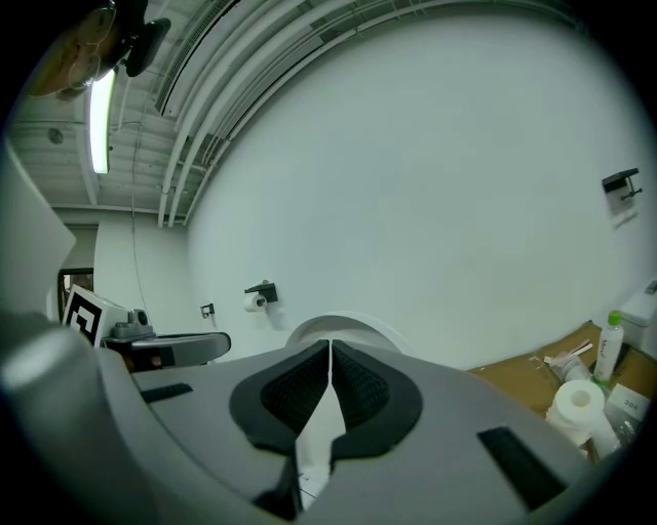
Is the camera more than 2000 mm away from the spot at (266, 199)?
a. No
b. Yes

a.

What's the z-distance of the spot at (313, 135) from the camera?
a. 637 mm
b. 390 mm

a.

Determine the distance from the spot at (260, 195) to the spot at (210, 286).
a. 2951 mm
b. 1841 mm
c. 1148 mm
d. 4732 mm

c.

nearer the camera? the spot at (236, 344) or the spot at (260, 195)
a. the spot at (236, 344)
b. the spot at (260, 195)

b.

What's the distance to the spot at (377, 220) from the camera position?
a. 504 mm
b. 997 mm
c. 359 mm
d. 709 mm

a.

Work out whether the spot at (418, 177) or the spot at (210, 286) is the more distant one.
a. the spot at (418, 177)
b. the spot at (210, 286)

b.

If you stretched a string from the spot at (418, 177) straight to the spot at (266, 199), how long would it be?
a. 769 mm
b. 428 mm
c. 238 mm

a.

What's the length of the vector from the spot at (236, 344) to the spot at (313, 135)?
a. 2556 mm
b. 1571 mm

b.

